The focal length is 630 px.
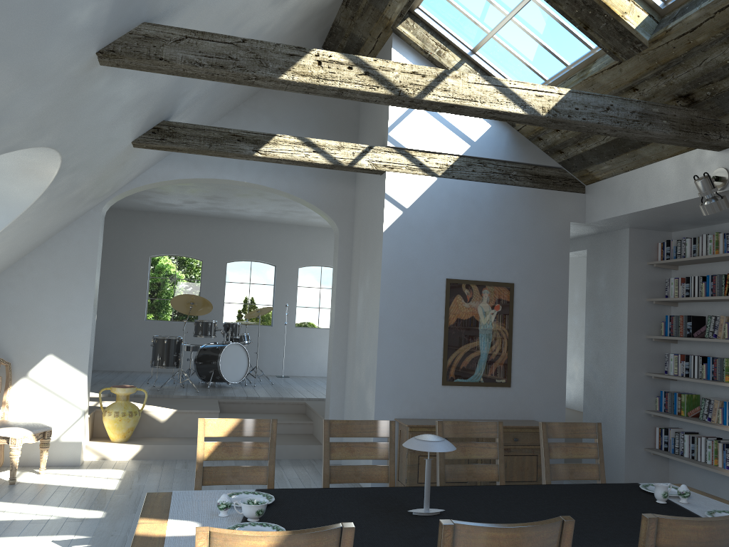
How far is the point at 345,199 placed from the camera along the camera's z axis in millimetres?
7349

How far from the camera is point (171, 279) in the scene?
11854 millimetres

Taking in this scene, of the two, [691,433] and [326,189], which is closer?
[691,433]

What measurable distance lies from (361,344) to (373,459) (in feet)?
8.99

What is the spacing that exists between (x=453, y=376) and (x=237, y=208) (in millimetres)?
5947

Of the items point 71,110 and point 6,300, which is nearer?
point 71,110

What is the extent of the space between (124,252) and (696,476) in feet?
31.7

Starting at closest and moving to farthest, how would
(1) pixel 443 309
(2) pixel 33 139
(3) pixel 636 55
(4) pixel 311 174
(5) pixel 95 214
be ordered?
(2) pixel 33 139
(3) pixel 636 55
(1) pixel 443 309
(5) pixel 95 214
(4) pixel 311 174

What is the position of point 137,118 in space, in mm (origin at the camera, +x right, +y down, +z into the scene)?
(-1857, -1268, 5169)

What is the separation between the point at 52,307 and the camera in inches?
256

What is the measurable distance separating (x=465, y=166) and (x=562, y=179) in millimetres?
1095

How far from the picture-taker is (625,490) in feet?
11.7

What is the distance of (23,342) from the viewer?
21.0ft

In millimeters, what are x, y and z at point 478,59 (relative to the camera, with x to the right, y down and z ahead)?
(1142, -2138, 6309)

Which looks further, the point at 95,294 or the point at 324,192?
the point at 324,192

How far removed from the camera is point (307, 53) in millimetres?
3999

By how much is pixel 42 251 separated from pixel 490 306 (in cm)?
462

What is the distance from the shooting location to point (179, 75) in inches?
156

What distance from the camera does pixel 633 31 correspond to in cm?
451

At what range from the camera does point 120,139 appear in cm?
534

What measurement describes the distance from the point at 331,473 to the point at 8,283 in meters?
4.43

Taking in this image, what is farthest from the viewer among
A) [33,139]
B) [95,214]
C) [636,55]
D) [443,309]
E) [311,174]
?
[311,174]

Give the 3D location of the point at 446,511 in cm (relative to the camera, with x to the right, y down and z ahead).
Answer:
(39, 112, 299)
